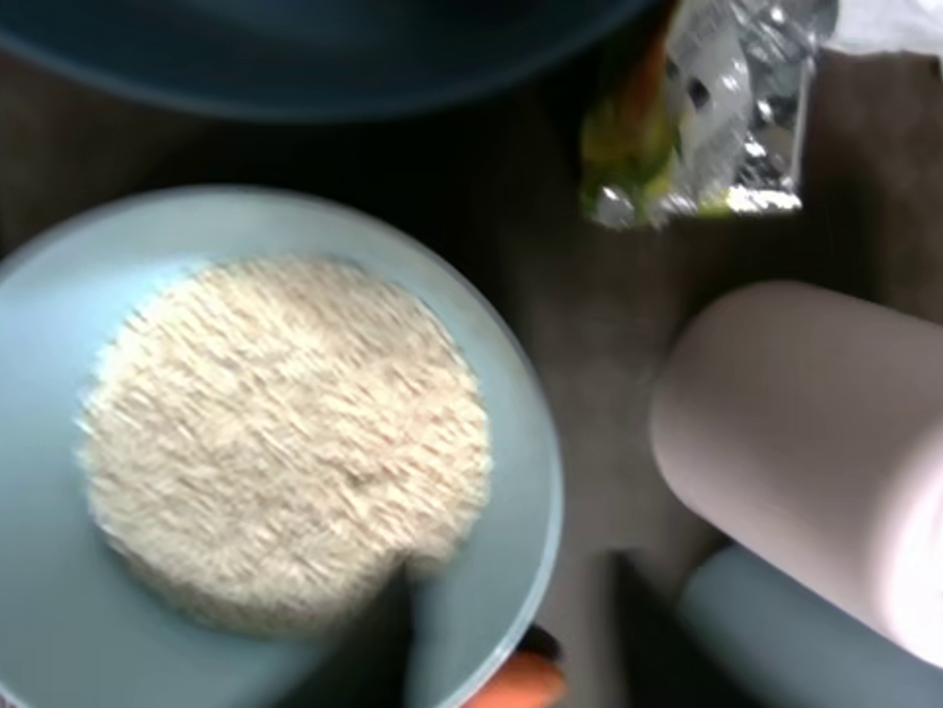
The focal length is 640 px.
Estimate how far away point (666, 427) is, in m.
0.172
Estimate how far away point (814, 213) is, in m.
0.178
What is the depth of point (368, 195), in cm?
15.8
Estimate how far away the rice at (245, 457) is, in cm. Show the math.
Actual size ≈ 9.2 cm
Edge pixels: (107, 534), (452, 345)
Apparent size = √((452 − 107)² + (534 − 345)²) = 393 px
Distance = focal length × actual size ÷ apparent size = 640 × 9.2 ÷ 393 = 15.0 cm
